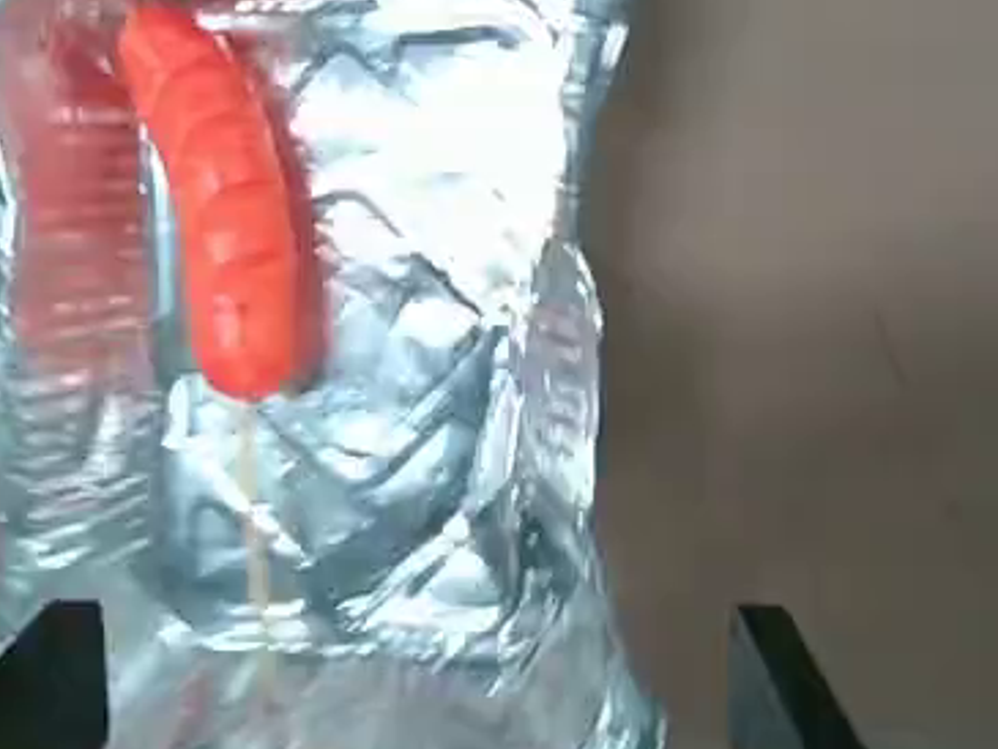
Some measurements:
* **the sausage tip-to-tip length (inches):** 3.8
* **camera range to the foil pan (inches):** 10.5
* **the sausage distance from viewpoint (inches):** 10.4
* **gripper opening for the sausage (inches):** 1.3
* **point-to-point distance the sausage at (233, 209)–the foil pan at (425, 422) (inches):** 2.8
